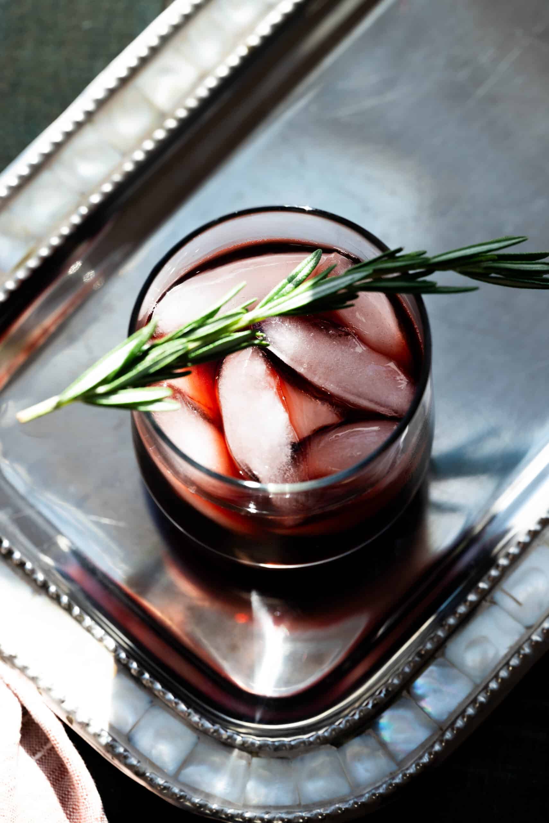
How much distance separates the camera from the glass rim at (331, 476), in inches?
13.0
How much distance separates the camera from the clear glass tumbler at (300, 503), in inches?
13.3
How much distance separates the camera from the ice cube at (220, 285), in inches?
14.5
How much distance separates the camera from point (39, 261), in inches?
17.0
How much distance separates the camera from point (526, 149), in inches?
17.4
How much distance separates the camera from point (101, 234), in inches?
17.4
